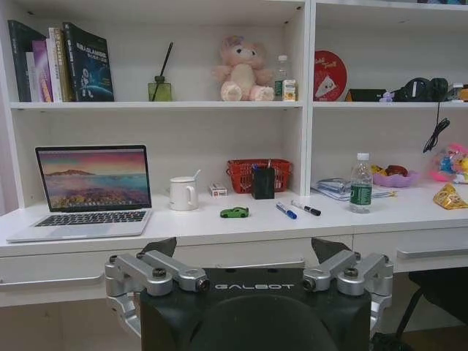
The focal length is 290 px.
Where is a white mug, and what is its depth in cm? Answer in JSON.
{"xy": [183, 194], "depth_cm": 89.0}
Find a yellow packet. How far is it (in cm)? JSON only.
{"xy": [447, 197], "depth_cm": 89.3}
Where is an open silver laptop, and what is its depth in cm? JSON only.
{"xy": [91, 190], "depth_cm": 84.3}
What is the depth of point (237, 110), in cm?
112.4
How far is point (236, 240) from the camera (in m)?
0.709
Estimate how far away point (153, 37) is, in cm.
113.1
